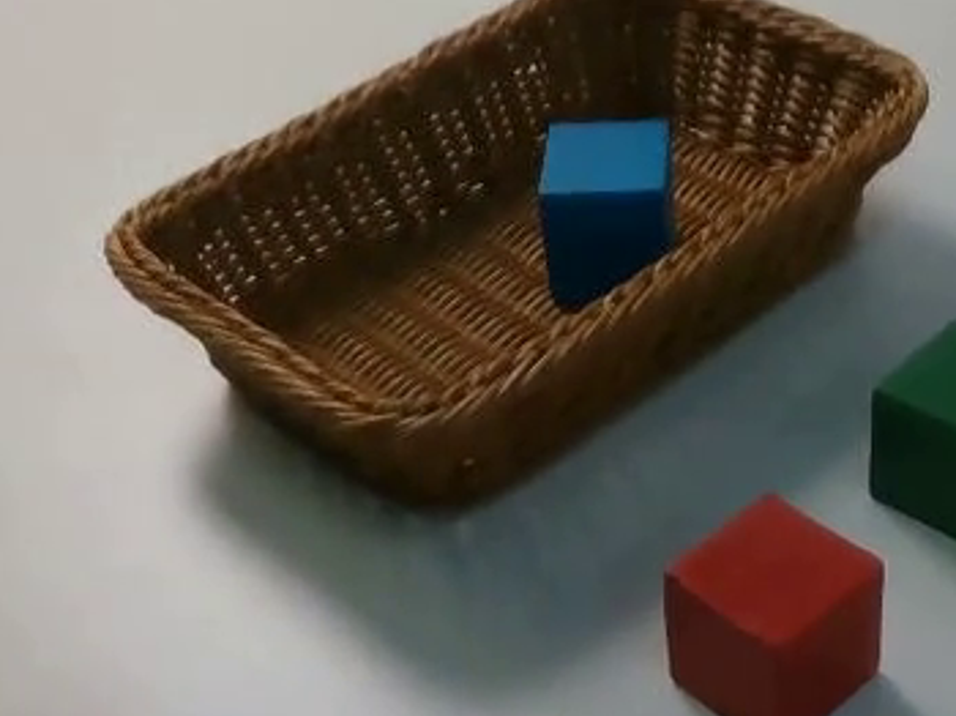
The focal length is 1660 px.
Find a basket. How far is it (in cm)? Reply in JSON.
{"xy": [353, 263], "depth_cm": 70.0}
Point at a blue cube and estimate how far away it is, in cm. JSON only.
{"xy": [610, 168], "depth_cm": 64.2}
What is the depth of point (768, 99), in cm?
72.6
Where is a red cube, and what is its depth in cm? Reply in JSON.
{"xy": [774, 602], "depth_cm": 49.6}
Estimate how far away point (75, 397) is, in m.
0.669
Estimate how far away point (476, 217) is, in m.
0.726
